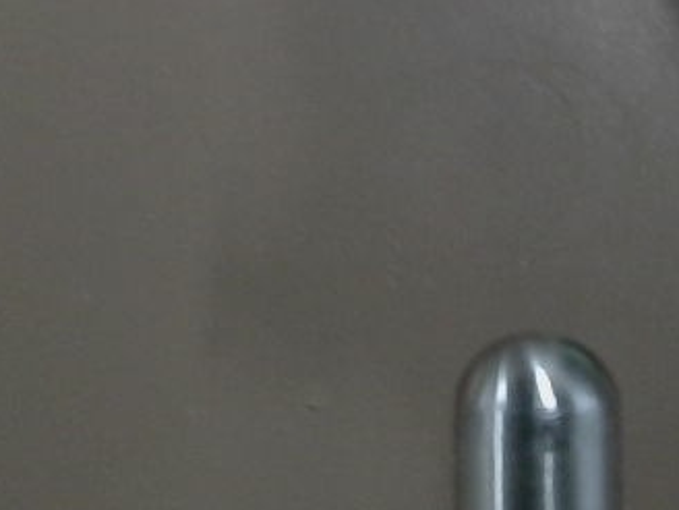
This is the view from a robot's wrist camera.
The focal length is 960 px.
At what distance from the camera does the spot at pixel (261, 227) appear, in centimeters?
~28.2 cm
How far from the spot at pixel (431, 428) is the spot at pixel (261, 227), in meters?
~0.075 m
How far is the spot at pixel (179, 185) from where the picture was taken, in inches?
~11.4 in
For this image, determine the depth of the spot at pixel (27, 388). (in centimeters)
~28.9 cm
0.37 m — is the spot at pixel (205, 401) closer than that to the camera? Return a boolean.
true
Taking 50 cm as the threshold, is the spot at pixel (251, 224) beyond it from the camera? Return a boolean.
false
